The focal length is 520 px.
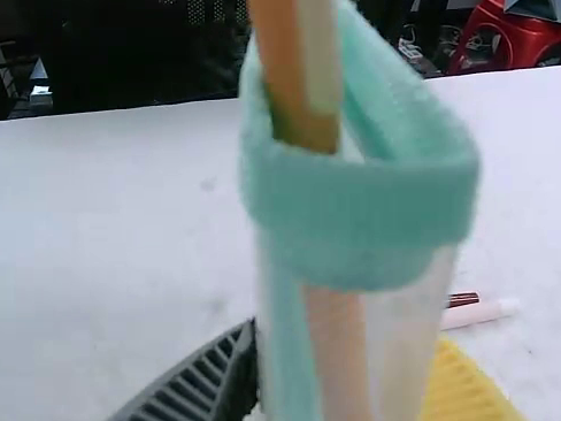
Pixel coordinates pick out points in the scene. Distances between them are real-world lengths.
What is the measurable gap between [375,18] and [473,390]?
0.600 m

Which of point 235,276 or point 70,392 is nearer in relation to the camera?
point 70,392

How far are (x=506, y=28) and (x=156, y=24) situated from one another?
130.2cm

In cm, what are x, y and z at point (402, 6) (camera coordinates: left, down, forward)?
(-14.7, -24.5, 63.5)

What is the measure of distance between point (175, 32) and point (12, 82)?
107.5 cm

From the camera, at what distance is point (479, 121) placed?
481 millimetres

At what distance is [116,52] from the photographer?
587 millimetres

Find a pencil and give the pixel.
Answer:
[285,58]

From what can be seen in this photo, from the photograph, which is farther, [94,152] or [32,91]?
[32,91]

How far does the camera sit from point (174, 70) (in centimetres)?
61.5

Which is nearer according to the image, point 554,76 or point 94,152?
point 94,152

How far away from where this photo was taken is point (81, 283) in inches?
12.78

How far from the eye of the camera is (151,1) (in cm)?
54.0

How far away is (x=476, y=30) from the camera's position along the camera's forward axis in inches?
65.96

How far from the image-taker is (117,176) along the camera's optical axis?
400 millimetres

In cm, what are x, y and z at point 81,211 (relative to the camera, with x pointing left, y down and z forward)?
(14.1, 0.1, 37.1)

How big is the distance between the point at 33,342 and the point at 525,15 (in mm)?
1615

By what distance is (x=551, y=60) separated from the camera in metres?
1.510
